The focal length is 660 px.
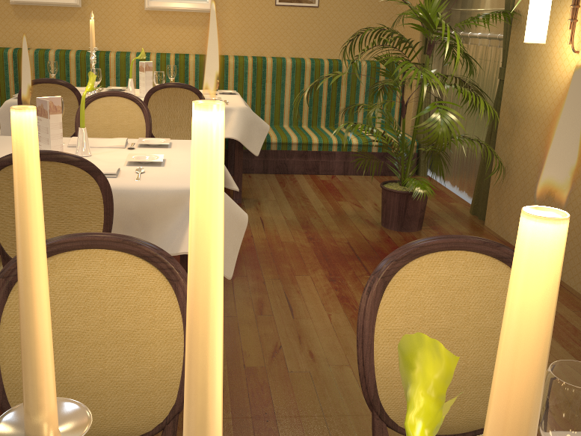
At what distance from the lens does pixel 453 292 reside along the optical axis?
1.45 m

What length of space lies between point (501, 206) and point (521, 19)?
1.26 m

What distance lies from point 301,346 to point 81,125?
1401mm

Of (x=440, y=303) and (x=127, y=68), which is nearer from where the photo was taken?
(x=440, y=303)

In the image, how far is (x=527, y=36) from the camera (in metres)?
3.68

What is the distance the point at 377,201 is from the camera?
5421mm

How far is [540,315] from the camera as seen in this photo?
0.78ft

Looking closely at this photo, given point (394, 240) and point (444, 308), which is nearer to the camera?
point (444, 308)

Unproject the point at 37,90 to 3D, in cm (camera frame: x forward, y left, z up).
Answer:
(437, 170, 86)

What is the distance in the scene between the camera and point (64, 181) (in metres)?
2.18

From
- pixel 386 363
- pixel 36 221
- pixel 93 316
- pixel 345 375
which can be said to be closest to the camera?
pixel 36 221

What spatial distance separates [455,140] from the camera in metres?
4.28

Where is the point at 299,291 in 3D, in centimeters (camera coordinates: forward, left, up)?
(355, -5, -39)

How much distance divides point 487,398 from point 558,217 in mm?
1364

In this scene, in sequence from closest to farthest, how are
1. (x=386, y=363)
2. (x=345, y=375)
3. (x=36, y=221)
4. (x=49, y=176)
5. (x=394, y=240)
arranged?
(x=36, y=221)
(x=386, y=363)
(x=49, y=176)
(x=345, y=375)
(x=394, y=240)

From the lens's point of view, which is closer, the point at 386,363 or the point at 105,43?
the point at 386,363

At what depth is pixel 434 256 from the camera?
1.46 metres

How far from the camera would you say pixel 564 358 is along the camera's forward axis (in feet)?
9.84

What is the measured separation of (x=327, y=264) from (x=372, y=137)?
2.62m

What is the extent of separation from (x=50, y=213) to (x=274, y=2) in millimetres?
4819

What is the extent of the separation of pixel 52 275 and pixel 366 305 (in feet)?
2.14

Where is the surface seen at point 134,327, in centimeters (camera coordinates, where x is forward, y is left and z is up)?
(135, 32, -23)

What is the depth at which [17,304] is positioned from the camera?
1316mm
